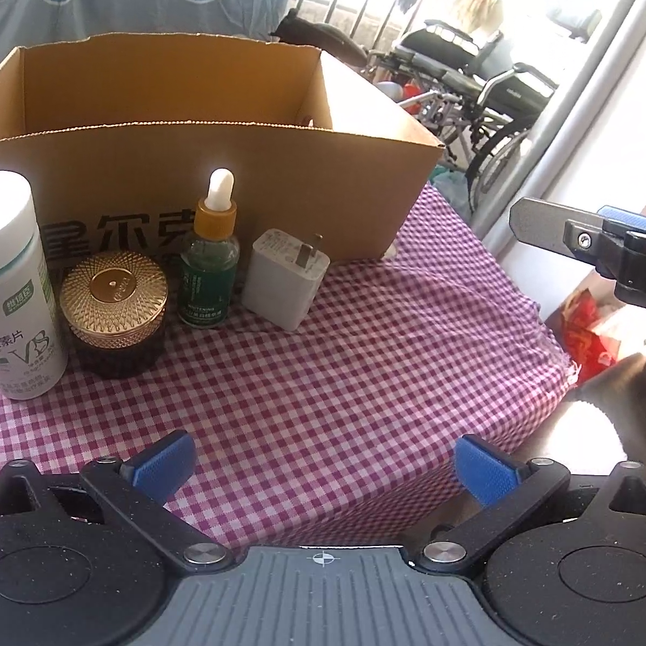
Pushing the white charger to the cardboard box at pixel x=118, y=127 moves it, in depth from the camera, closer
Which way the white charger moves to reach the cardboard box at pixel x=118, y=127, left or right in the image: left.
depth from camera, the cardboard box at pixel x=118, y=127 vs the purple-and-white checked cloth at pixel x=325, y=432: closer
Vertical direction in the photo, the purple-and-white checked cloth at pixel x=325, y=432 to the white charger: up.
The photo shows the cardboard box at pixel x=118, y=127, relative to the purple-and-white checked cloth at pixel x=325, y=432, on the left.
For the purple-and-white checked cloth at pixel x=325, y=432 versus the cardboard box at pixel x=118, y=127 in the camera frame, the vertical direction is down.
